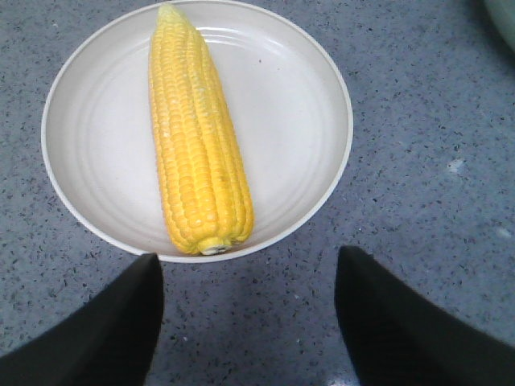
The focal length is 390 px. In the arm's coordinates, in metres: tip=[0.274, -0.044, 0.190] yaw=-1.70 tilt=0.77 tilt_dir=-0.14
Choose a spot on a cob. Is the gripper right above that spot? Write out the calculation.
Cob: pixel (206, 203)
Going straight down, the gripper lands at: (242, 303)
Offset right in the image ≈ -0.020 m
Offset up in the image ≈ 0.045 m
Image right, in the arm's axes = (cos(yaw), sin(yaw)) = (cos(-1.70), sin(-1.70)) = (-0.129, -0.992)
Image up, in the arm's axes = (-sin(yaw), cos(yaw)) = (0.992, -0.129)
Move = offset right · image right + offset up · image up = -0.020 · (-0.129, -0.992) + 0.045 · (0.992, -0.129) = (0.047, 0.014) m
New position = tip + move = (0.274, -0.044) + (0.047, 0.014) = (0.321, -0.030) m
Length of the move = √(0.047² + 0.014²) = 0.049 m
Lined up (within 0.02 m)? 0.049 ≥ 0.02, so no
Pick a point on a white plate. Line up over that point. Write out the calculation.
White plate: pixel (286, 92)
Going straight down, the gripper lands at: (242, 303)
Offset right in the image ≈ 0.031 m
Offset up in the image ≈ 0.145 m
Image right, in the arm's axes = (cos(yaw), sin(yaw)) = (cos(-1.70), sin(-1.70)) = (-0.129, -0.992)
Image up, in the arm's axes = (-sin(yaw), cos(yaw)) = (0.992, -0.129)
Move = offset right · image right + offset up · image up = 0.031 · (-0.129, -0.992) + 0.145 · (0.992, -0.129) = (0.140, -0.049) m
New position = tip + move = (0.274, -0.044) + (0.140, -0.049) = (0.414, -0.093) m
Length of the move = √(0.140² + (-0.049)²) = 0.148 m
Already lined up (within 0.02 m)? 0.148 ≥ 0.02, so no
